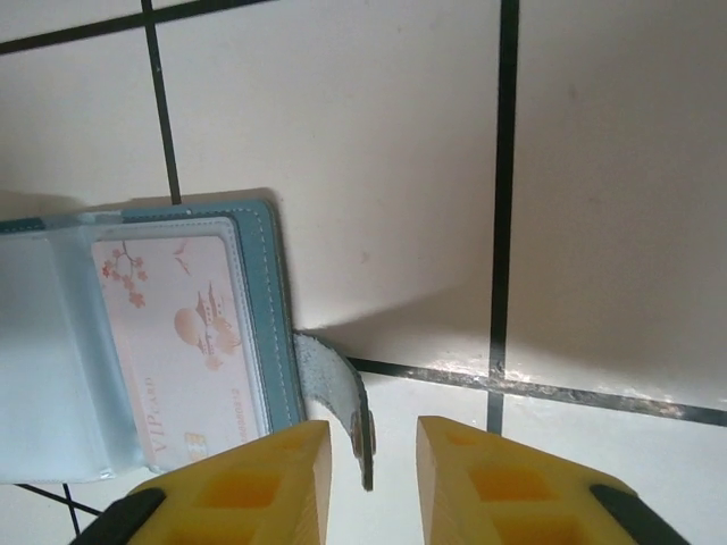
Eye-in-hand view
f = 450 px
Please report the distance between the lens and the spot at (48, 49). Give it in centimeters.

14.6 cm or so.

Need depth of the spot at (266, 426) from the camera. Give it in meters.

Looks like 0.144 m.

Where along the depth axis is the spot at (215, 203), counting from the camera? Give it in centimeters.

It's roughly 13.6 cm from the lens.

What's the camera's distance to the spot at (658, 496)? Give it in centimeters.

It's roughly 10.8 cm from the lens.

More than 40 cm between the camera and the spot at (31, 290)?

No

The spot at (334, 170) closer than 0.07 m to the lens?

No

